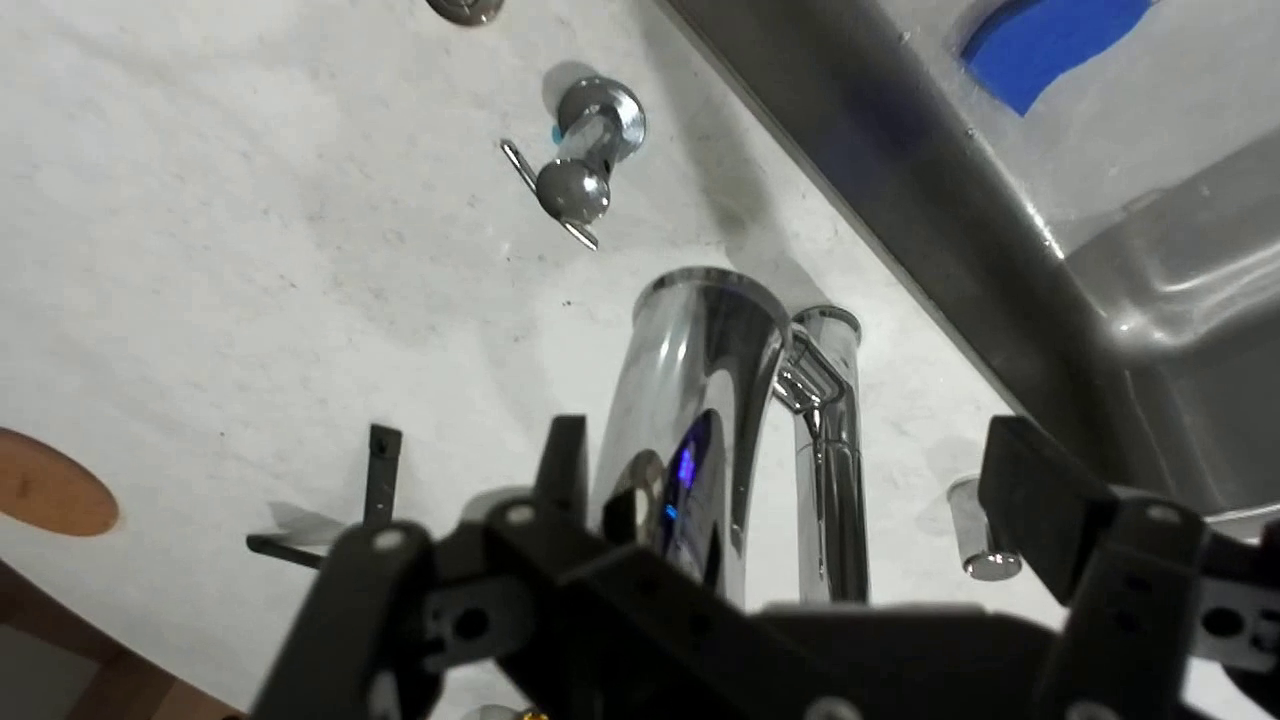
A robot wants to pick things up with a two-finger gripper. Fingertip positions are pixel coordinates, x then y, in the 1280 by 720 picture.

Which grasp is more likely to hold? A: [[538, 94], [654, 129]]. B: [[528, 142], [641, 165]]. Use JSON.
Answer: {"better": "B", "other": "slips"}

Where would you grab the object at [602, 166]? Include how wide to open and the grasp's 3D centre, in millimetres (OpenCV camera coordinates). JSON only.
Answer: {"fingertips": [[531, 142], [634, 190]], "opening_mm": 59, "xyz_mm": [-33, -103, 387]}

